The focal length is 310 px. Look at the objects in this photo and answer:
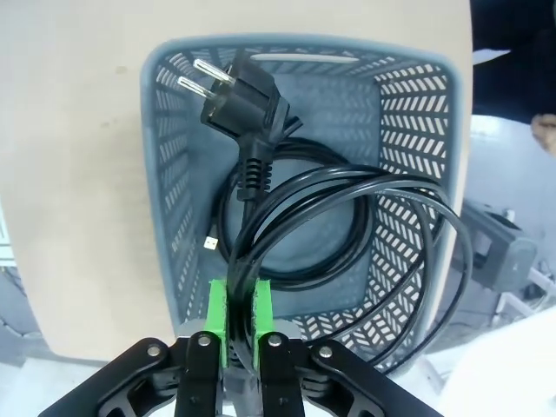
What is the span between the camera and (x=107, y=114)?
0.28 meters

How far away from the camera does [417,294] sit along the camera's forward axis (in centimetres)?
27.6

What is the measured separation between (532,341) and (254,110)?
822 millimetres

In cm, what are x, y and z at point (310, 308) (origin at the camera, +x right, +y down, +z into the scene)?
(3.9, 11.5, 38.5)

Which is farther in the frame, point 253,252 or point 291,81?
point 291,81

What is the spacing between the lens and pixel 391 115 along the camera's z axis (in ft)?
0.96

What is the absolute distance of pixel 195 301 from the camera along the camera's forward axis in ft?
0.98

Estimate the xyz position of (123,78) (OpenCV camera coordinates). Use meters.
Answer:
(-0.155, -0.138, 0.269)

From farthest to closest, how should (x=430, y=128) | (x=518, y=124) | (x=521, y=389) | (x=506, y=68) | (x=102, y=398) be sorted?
(x=518, y=124) > (x=521, y=389) > (x=506, y=68) > (x=430, y=128) > (x=102, y=398)

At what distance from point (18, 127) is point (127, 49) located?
0.16 metres

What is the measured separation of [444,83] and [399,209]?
13.5 cm

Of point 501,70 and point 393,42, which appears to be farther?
point 501,70

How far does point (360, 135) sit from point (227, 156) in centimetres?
14.2

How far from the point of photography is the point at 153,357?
3.46 inches

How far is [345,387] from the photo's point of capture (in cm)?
8.6

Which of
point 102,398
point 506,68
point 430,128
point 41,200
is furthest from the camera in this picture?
point 506,68

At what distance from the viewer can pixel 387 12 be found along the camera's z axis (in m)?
0.28

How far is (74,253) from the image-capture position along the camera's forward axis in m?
0.32

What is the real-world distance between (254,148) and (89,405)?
0.406ft

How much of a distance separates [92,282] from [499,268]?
4.525 ft

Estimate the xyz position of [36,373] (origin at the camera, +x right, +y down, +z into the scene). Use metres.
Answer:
(-1.313, 0.848, 1.181)

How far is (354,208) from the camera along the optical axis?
1.138 feet

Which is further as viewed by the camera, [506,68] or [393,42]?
[506,68]
